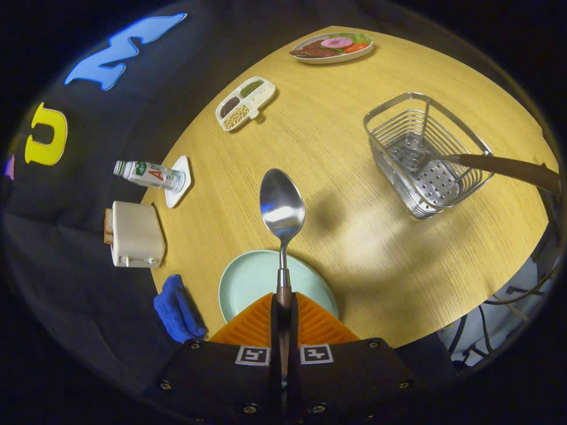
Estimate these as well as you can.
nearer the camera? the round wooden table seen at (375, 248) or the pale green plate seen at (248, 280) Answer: round wooden table
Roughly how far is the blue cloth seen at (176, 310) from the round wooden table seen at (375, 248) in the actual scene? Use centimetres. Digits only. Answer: 40.1
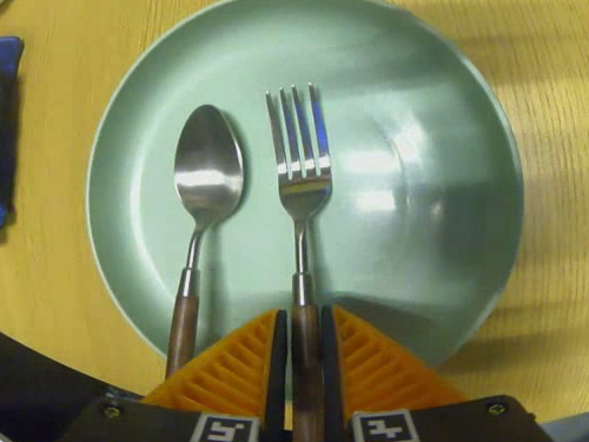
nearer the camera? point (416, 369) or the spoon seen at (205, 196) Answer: point (416, 369)
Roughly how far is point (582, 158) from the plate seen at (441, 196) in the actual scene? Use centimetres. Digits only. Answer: 6.6
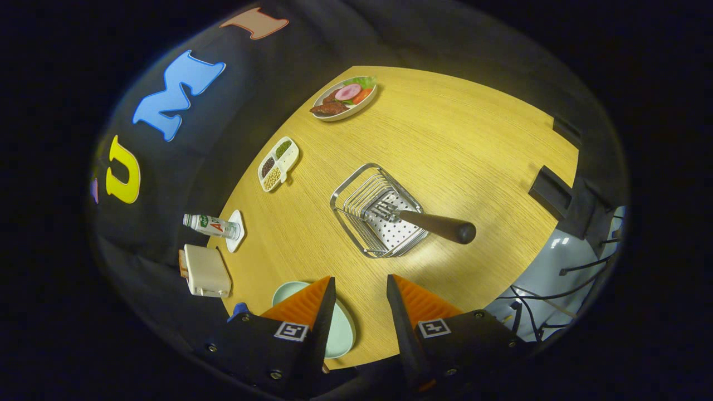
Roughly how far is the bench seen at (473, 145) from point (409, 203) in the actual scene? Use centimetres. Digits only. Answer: 15.1
